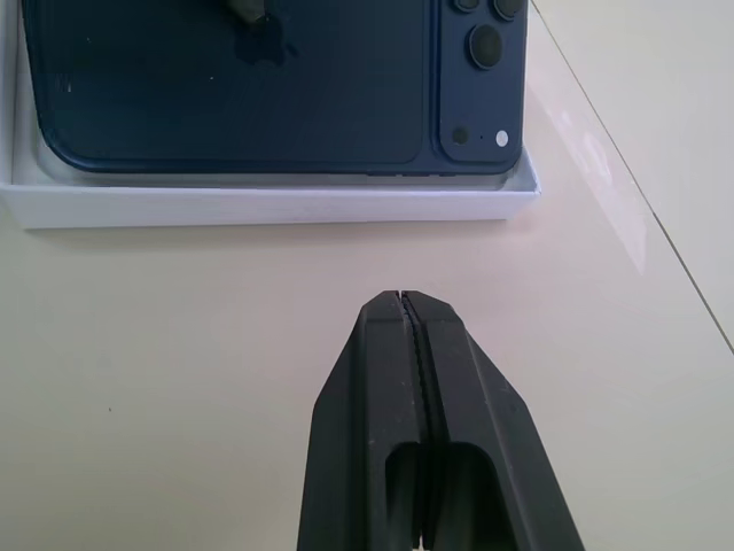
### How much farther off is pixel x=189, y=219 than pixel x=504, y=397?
Around 72 mm

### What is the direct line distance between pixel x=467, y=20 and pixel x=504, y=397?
Around 154 mm

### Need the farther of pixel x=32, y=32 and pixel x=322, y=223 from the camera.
Pixel x=322, y=223

